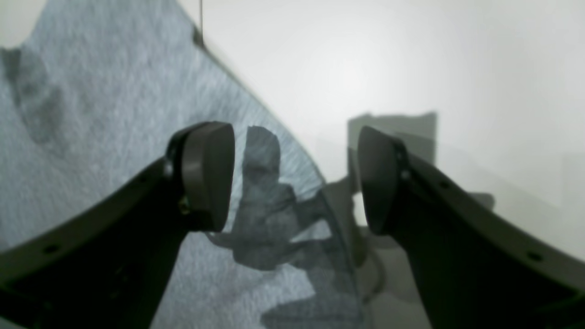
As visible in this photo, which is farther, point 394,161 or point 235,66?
point 235,66

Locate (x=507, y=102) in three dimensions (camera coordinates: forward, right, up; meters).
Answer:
(0.114, 0.098, 0.029)

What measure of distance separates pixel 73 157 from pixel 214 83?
13.3cm

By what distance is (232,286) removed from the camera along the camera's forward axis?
0.175 metres

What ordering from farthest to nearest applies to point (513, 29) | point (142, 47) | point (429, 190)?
point (142, 47), point (513, 29), point (429, 190)

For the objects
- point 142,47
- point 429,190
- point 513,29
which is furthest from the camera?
point 142,47

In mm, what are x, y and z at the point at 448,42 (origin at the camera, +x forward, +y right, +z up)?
(114, 71, 56)

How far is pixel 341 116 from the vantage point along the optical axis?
134 millimetres

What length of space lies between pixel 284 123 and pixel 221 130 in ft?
0.182

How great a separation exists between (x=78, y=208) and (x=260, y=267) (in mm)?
156

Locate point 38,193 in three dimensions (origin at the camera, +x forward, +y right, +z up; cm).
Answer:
(20.6, -21.3, -2.4)

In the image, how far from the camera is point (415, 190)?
0.073 meters

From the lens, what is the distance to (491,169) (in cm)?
12.2

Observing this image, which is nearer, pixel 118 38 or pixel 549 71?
pixel 549 71

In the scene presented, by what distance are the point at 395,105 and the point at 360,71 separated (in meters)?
0.025

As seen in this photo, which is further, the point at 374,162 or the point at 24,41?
the point at 24,41

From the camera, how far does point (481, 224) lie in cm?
5.6

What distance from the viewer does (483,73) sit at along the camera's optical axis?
114 mm

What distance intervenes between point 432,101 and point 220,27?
0.389ft

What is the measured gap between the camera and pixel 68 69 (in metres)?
0.169

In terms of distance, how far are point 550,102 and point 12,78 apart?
1.104ft

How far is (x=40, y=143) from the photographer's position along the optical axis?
19.2cm

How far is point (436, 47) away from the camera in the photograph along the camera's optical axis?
11.6 cm
